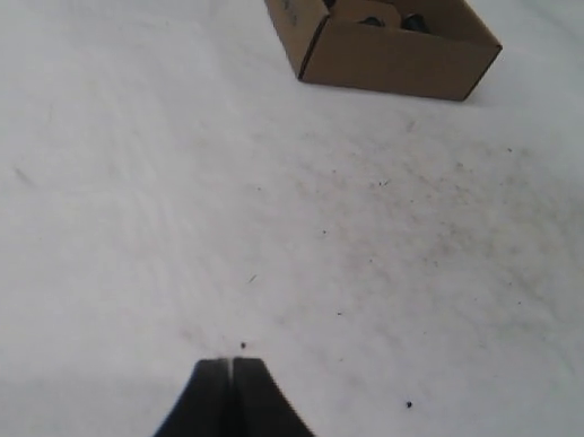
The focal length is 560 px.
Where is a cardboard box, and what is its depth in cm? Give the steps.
Location: (394, 55)
Endpoints: (285, 50), (500, 50)
Size in pixels = 500 − 285 = 215 px
Actual size ≈ 16.0 cm
Depth = focal length × actual size ÷ size in pixels = 560 × 16.0 ÷ 215 = 41.7 cm
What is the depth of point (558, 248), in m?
0.356
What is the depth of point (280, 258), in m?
0.290
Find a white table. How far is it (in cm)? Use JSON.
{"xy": [66, 202], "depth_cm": 27.7}
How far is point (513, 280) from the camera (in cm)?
32.5
